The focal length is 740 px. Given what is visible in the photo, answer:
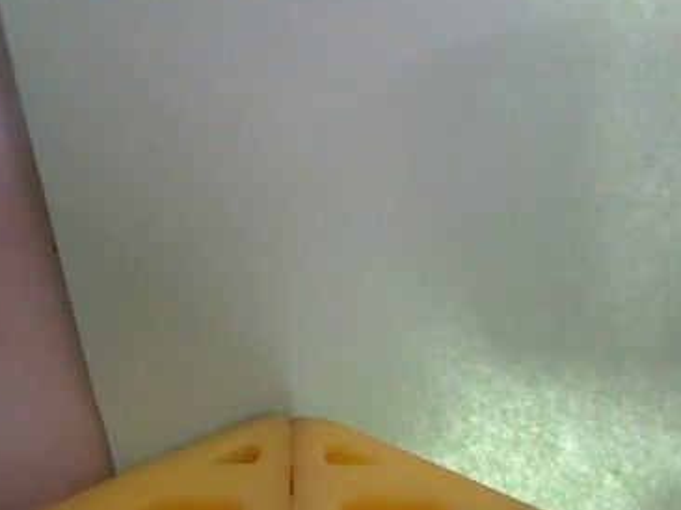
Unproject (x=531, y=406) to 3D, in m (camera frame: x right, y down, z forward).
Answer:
(0.029, 0.023, 0.116)

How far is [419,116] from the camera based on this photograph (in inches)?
3.51

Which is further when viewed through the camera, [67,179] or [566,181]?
[566,181]

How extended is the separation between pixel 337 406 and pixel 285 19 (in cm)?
4.9

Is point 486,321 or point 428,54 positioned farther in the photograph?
point 486,321

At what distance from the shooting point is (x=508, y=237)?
0.106m

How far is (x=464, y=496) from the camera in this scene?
0.074 metres

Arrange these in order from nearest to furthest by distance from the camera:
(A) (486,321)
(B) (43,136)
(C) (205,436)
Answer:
1. (B) (43,136)
2. (C) (205,436)
3. (A) (486,321)

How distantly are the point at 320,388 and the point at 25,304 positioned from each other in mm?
39

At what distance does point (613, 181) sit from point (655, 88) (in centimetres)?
1.6

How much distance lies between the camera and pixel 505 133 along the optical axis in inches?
3.94

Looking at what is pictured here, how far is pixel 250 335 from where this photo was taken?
83 mm

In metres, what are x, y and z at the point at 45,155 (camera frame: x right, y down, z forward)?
(-0.026, -0.009, 0.061)

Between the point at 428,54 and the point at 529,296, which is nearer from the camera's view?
the point at 428,54

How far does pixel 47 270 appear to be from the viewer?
0.066 m

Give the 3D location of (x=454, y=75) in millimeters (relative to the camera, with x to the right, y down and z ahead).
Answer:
(14, -22, 91)

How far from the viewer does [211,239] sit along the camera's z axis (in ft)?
0.247

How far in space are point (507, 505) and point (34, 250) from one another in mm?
50

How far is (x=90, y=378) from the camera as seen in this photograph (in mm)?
73

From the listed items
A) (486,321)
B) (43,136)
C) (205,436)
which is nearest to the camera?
(43,136)

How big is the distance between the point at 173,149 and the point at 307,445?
36mm

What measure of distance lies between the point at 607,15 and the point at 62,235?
0.083 meters

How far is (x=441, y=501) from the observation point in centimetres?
7.3
